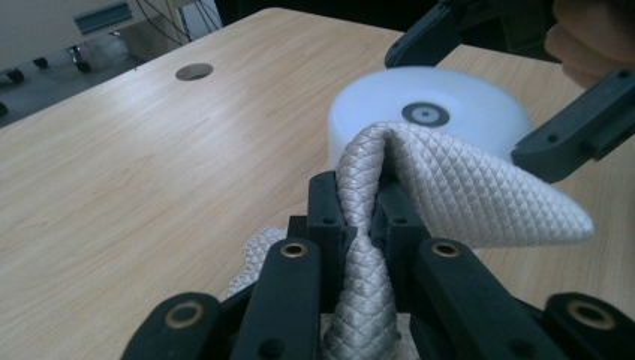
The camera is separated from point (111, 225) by 25.2 cm.
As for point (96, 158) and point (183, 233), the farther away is point (96, 158).
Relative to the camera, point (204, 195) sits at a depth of 27.1 cm.
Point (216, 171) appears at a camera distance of 29.1 cm.
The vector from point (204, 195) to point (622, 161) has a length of 35.9 cm.
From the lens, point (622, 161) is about 27.8 cm away.
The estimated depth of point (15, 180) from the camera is 29.3 cm.
